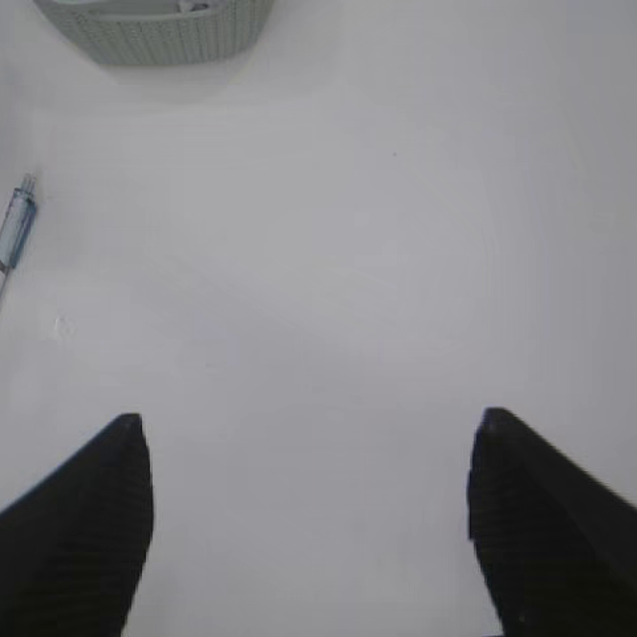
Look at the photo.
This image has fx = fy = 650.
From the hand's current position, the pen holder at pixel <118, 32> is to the left.
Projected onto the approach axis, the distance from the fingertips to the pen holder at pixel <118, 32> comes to 0.311 metres.
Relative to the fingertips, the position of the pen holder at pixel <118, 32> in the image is higher.
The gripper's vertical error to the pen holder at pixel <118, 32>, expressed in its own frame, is 0.054 metres up.
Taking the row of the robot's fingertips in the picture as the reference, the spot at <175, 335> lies above it.
